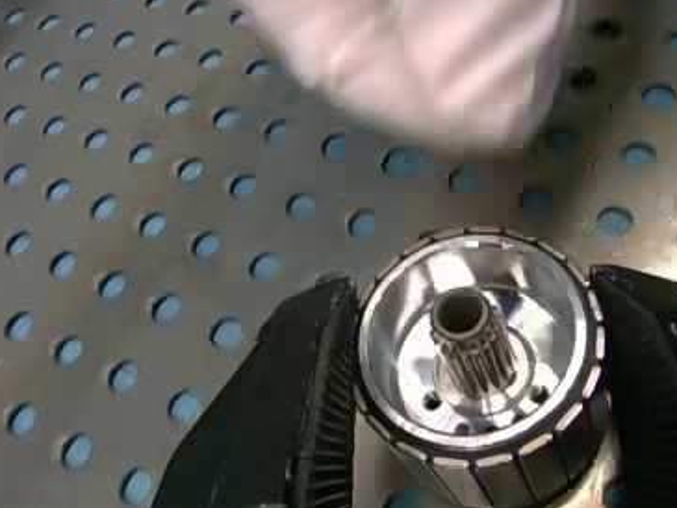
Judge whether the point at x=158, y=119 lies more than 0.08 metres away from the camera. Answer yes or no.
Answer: Yes
